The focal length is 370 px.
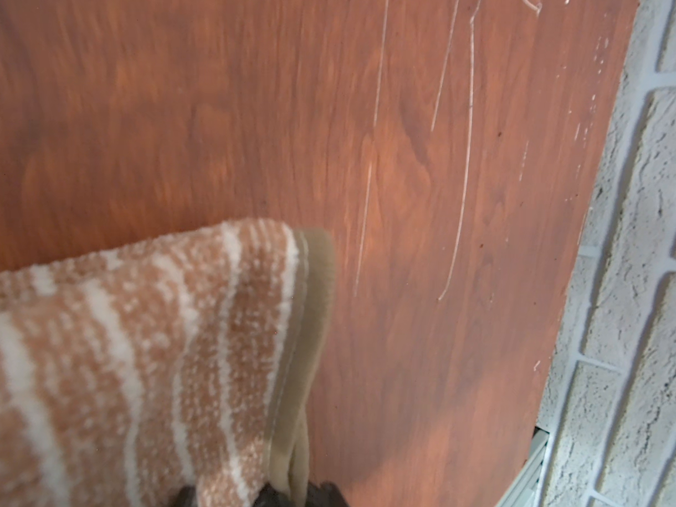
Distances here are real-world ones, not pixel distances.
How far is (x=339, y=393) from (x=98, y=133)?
0.127 metres

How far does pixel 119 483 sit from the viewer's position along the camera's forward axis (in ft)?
0.219

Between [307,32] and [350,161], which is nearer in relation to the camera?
[307,32]

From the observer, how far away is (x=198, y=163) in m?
0.091

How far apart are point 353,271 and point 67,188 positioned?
101 mm

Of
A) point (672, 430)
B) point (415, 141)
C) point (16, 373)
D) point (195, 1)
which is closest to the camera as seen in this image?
point (16, 373)

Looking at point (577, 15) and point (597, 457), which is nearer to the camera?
point (577, 15)

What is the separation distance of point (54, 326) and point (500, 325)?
285 millimetres

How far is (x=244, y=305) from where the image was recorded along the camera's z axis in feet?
0.291

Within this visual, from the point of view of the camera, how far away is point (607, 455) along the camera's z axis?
0.490 meters

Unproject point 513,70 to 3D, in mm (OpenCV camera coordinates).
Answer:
(82, -83, 212)

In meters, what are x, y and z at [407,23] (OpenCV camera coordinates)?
(0.022, -0.074, 0.143)

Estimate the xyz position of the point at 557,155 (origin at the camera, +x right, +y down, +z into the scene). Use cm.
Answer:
(14.3, -6.0, 29.3)

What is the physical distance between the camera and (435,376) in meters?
0.227

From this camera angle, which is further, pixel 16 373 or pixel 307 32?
pixel 307 32

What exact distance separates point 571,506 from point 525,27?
1.811 feet

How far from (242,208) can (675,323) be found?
482mm

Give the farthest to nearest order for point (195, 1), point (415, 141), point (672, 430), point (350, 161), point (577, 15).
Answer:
point (672, 430), point (577, 15), point (415, 141), point (350, 161), point (195, 1)

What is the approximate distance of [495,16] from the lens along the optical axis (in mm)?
188

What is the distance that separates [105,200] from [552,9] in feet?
0.808

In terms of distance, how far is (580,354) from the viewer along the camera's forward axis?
485 millimetres

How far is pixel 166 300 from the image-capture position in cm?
6.9

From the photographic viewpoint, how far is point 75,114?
0.068 meters
